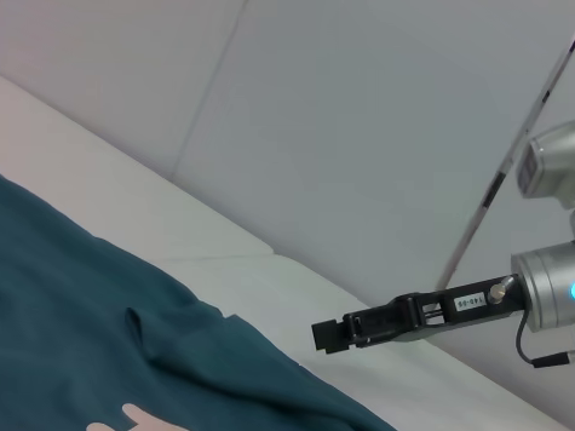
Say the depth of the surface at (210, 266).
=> 0.718 m
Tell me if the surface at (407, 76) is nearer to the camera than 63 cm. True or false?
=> false
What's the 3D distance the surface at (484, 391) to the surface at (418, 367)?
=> 0.080 m
